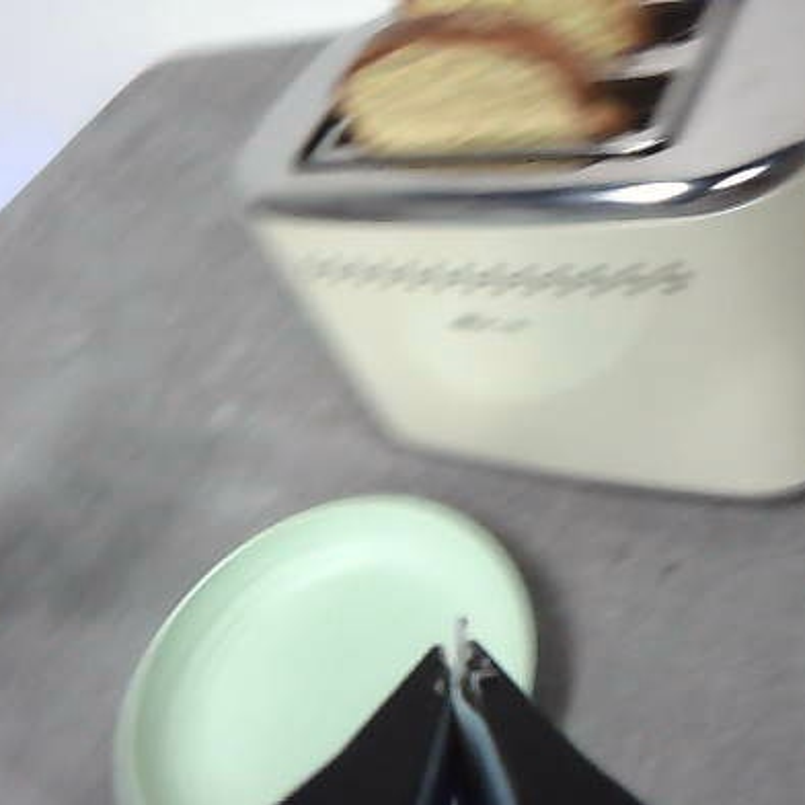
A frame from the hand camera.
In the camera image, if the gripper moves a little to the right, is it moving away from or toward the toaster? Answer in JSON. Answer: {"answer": "toward"}
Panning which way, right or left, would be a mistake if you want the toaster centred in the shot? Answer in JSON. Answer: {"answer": "left"}
